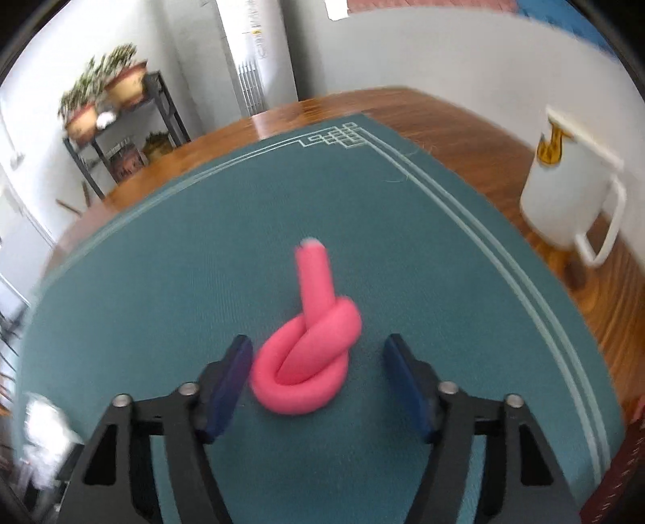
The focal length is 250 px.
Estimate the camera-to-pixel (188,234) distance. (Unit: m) 0.216
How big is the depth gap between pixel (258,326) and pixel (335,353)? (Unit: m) 0.039
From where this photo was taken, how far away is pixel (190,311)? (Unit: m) 0.162
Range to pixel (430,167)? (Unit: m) 0.213
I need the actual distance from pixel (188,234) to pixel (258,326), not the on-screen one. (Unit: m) 0.133
